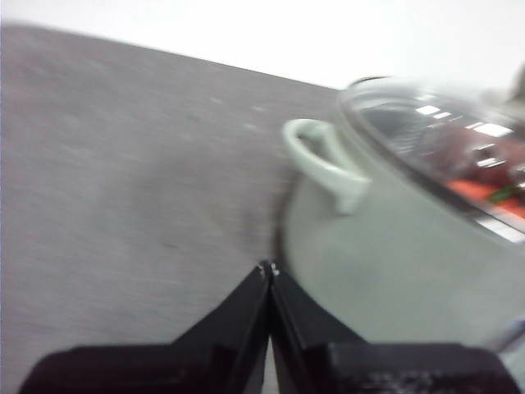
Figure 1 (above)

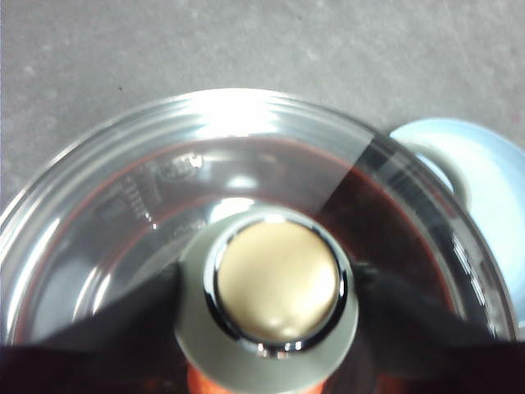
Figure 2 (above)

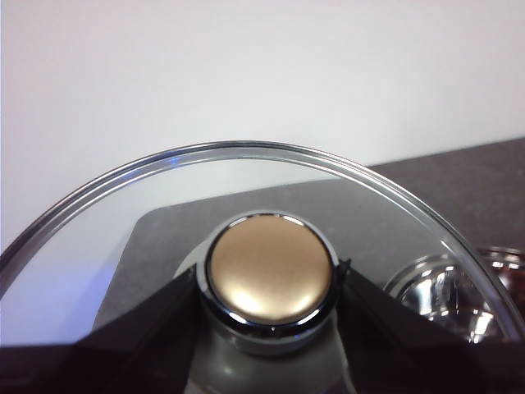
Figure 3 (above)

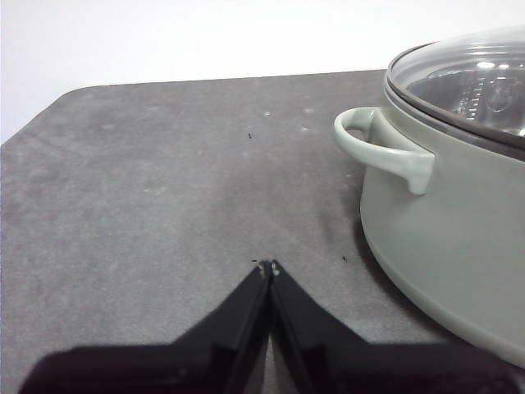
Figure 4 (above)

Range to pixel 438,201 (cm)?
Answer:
19.9 cm
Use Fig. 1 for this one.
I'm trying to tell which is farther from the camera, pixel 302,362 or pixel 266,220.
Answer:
pixel 266,220
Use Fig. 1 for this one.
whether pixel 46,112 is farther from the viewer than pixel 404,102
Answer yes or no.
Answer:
yes
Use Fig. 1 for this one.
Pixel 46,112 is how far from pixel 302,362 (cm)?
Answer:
44.3 cm
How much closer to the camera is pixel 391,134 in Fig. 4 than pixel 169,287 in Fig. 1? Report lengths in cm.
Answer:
4.8 cm
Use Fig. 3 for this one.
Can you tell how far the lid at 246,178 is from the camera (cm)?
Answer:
88.2 cm
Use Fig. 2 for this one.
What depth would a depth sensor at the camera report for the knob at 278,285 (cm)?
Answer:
11.5 cm
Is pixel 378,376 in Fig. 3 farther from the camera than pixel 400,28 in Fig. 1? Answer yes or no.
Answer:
no
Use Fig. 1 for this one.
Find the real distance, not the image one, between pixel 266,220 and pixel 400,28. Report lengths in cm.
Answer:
57.7 cm
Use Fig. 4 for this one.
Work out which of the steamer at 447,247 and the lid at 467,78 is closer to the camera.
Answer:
the steamer
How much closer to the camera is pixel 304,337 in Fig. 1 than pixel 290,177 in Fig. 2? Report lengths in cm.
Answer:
15.0 cm
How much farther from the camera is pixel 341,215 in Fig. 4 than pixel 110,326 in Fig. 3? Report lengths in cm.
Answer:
26.3 cm
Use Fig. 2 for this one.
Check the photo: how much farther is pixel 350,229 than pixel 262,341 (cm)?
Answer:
11.9 cm
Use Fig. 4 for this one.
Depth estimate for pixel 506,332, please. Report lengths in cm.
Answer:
19.5 cm
